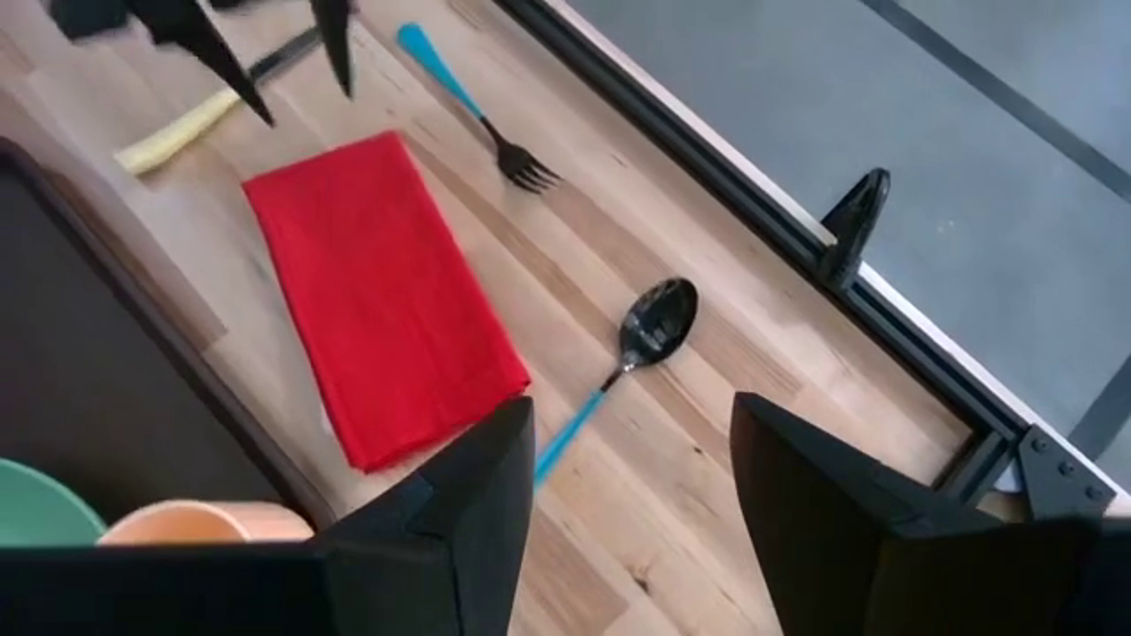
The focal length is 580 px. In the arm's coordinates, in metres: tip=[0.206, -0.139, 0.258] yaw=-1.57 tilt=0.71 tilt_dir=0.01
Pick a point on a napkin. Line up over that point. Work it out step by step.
Napkin: pixel (382, 302)
Going straight down, the gripper lands at: (594, 497)
Offset right in the picture ≈ -0.141 m
Offset up in the picture ≈ 0.122 m
Picture right, in the arm's axes = (cos(yaw), sin(yaw)) = (cos(-1.57), sin(-1.57)) = (0.001, -1.000)
Picture up, in the arm's axes = (-sin(yaw), cos(yaw)) = (1.000, 0.001)
Move = offset right × picture right + offset up × picture up = -0.141 × (0.001, -1.000) + 0.122 × (1.000, 0.001) = (0.122, 0.141) m
New position = tip + move = (0.206, -0.139) + (0.122, 0.141) = (0.328, 0.002) m
Length of the move = √(0.122² + 0.141²) = 0.186 m
Already lined up (within 0.02 m)? 0.186 ≥ 0.02, so no
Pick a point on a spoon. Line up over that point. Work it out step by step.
Spoon: pixel (645, 336)
Going straight down, the gripper lands at: (594, 497)
Offset right in the picture ≈ 0.034 m
Offset up in the picture ≈ 0.100 m
Picture right, in the arm's axes = (cos(yaw), sin(yaw)) = (cos(-1.57), sin(-1.57)) = (0.001, -1.000)
Picture up, in the arm's axes = (-sin(yaw), cos(yaw)) = (1.000, 0.001)
Move = offset right × picture right + offset up × picture up = 0.034 × (0.001, -1.000) + 0.100 × (1.000, 0.001) = (0.100, -0.034) m
New position = tip + move = (0.206, -0.139) + (0.100, -0.034) = (0.306, -0.173) m
Length of the move = √(0.100² + (-0.034)²) = 0.106 m
Already lined up (within 0.02 m)? 0.106 ≥ 0.02, so no
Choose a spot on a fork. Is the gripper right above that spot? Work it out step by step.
Fork: pixel (478, 115)
Going straight down, the gripper lands at: (594, 497)
Offset right in the picture ≈ -0.088 m
Offset up in the picture ≈ 0.277 m
Picture right, in the arm's axes = (cos(yaw), sin(yaw)) = (cos(-1.57), sin(-1.57)) = (0.001, -1.000)
Picture up, in the arm's axes = (-sin(yaw), cos(yaw)) = (1.000, 0.001)
Move = offset right × picture right + offset up × picture up = -0.088 × (0.001, -1.000) + 0.277 × (1.000, 0.001) = (0.277, 0.088) m
New position = tip + move = (0.206, -0.139) + (0.277, 0.088) = (0.483, -0.051) m
Length of the move = √(0.277² + 0.088²) = 0.291 m
Lined up (within 0.02 m)? 0.291 ≥ 0.02, so no
